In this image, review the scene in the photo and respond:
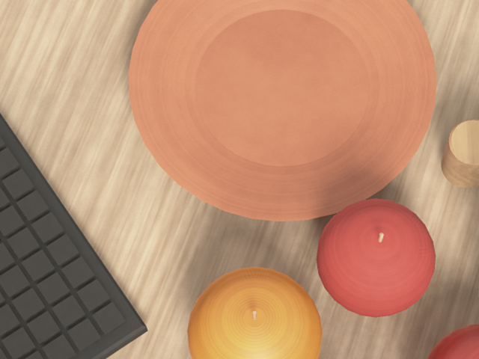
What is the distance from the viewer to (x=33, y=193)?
35.92 inches

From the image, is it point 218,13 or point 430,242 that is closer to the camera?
point 430,242

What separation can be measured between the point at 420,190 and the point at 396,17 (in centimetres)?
12.6

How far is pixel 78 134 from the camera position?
94.6cm

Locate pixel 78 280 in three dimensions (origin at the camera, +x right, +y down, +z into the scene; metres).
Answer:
(-0.106, 0.066, 0.890)

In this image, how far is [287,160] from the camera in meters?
0.933

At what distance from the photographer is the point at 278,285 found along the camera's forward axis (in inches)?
32.69

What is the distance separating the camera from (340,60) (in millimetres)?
960

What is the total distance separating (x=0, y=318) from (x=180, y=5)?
0.256 meters

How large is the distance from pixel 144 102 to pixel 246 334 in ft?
0.667

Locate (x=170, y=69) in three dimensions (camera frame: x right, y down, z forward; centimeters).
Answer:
(-4.8, -7.7, 95.2)

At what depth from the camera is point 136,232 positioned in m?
0.919

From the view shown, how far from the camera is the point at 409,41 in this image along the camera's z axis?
95.1 centimetres

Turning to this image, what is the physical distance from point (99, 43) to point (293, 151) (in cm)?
16.2

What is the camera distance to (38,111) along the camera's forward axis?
3.128 ft

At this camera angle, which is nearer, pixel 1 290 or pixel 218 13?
pixel 1 290

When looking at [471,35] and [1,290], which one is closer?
[1,290]
